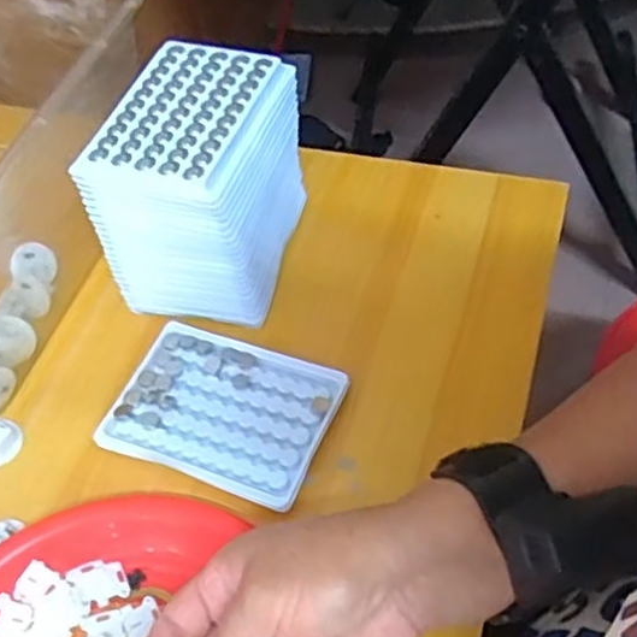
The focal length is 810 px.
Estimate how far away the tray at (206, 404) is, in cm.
49.5
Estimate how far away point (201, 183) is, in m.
0.48
